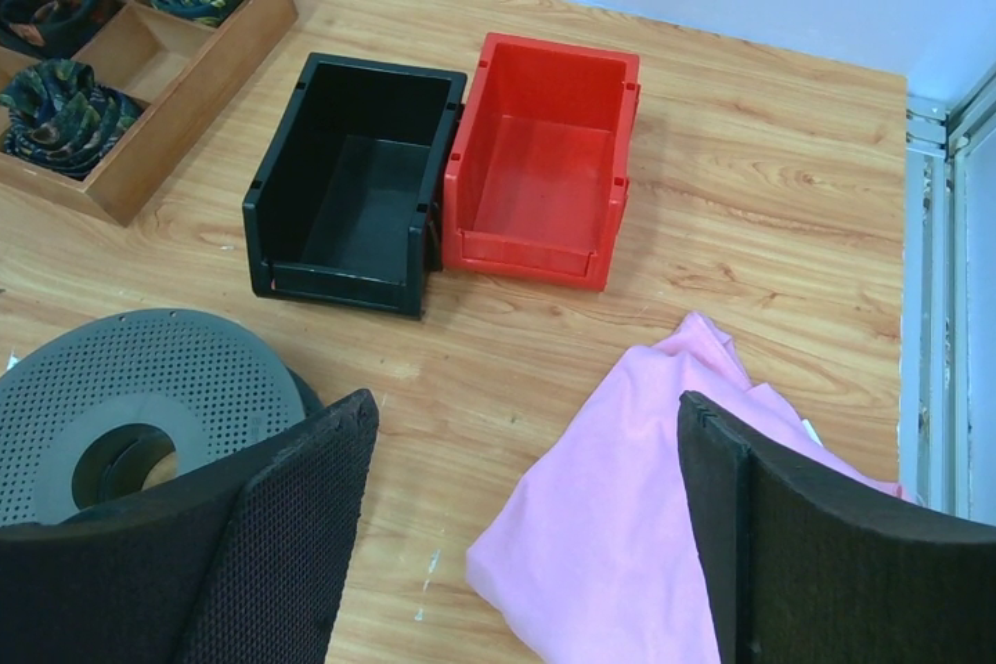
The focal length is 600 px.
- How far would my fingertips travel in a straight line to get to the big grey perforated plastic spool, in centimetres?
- 29.9 cm
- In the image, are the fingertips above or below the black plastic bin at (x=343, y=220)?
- below
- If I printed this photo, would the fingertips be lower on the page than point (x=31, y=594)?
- no
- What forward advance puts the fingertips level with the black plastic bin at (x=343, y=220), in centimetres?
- 28.9 cm
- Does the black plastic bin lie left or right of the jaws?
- left
